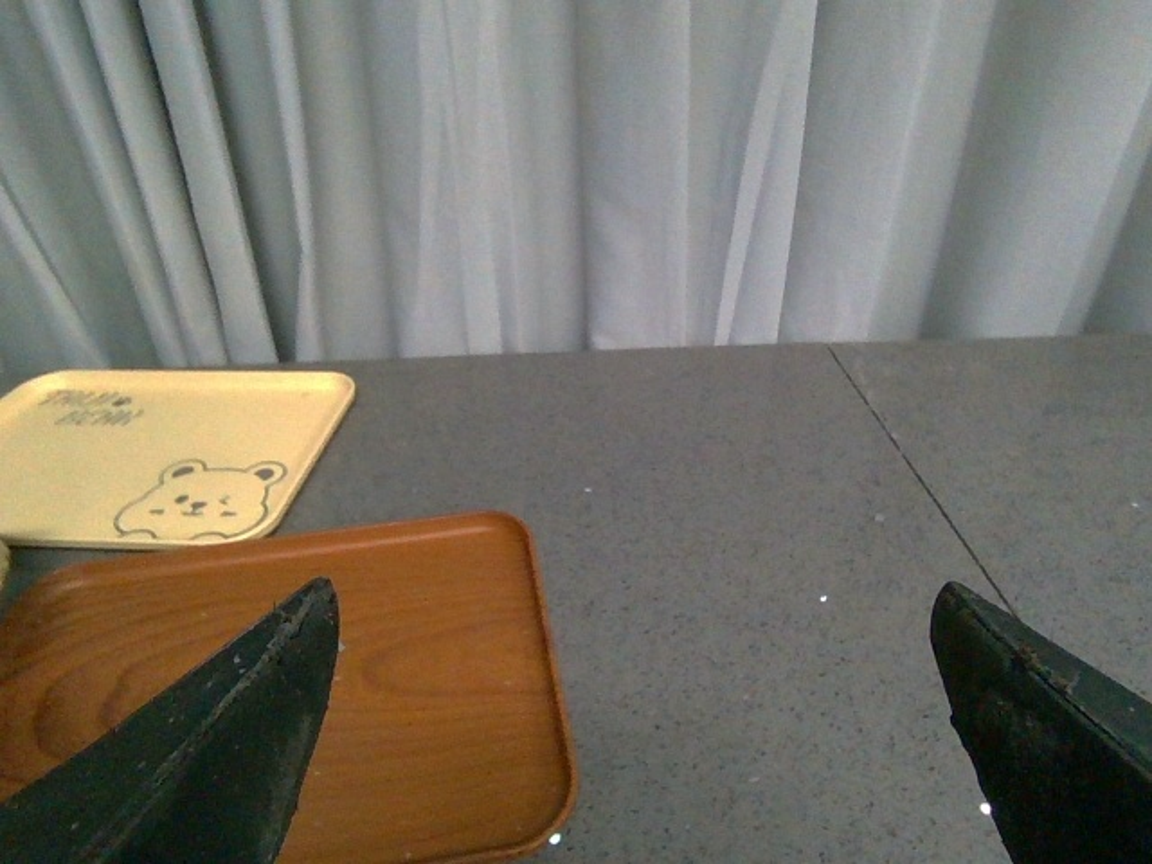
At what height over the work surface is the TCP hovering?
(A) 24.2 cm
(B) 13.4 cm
A
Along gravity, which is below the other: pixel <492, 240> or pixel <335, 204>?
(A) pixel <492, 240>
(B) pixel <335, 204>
A
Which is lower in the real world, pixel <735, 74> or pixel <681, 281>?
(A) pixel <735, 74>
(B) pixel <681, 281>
B
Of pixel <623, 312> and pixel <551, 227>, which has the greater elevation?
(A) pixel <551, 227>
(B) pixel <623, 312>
A
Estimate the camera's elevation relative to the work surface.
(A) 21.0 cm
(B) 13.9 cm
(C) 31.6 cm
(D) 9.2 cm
C
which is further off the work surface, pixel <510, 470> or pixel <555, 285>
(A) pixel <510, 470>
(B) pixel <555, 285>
B
